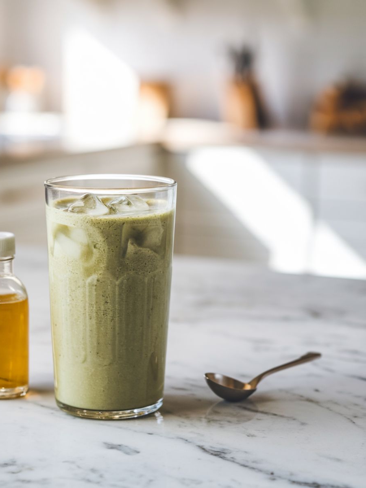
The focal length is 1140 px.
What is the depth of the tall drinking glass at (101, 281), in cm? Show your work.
Edges: (109, 173), (109, 418)
True size across the view ≈ 14.3 cm
Apparent size = 418 − 173 = 245 px
Depth = focal length × true size / apparent size = 1140 × 14.3 / 245 = 66.5 cm
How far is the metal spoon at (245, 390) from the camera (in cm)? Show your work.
Edges: (204, 378), (321, 355)
True size across the view ≈ 7.4 cm
Apparent size = √((321 − 204)² + (378 − 355)²) = 119 px
Depth = focal length × true size / apparent size = 1140 × 7.4 / 119 = 70.9 cm
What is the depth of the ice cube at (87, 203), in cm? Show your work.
Edges: (67, 206), (109, 212)
True size across the view ≈ 2.5 cm
Apparent size = √((109 − 67)² + (212 − 206)²) = 42 px
Depth = focal length × true size / apparent size = 1140 × 2.5 / 42 = 67.9 cm
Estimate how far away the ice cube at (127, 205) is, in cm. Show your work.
Edges: (107, 205), (146, 202)
True size across the view ≈ 2.3 cm
Apparent size = √((146 − 107)² + (205 − 202)²) = 39 px
Depth = focal length × true size / apparent size = 1140 × 2.3 / 39 = 67.2 cm
